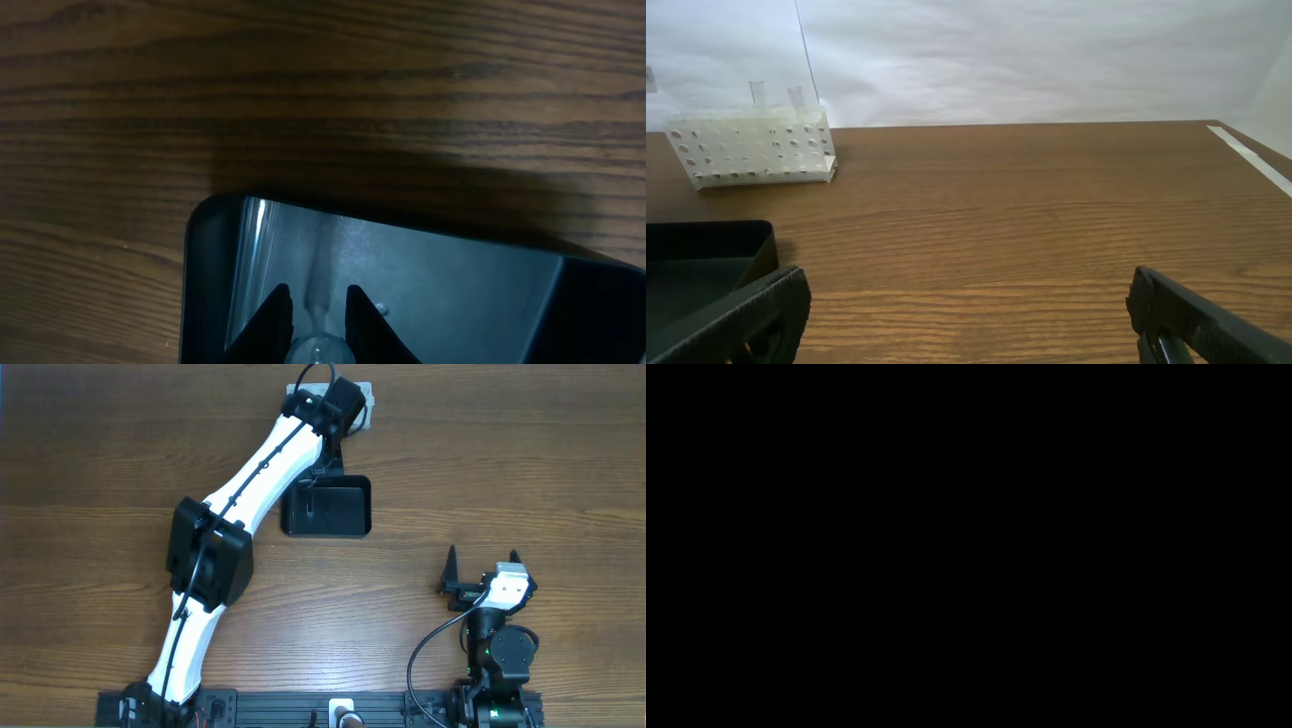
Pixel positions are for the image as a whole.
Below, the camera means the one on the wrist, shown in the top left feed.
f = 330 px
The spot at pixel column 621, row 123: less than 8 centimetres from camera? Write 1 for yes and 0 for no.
0

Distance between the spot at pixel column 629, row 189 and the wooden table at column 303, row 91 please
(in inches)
About 6.3 inches.

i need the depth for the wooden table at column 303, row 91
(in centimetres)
The depth is 15.5 centimetres.

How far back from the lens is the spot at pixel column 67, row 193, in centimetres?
17.9 centimetres, roughly.

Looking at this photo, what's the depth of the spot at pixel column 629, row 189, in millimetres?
Estimated at 152 millimetres.

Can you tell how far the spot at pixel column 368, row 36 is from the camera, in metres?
Close to 0.147 metres.

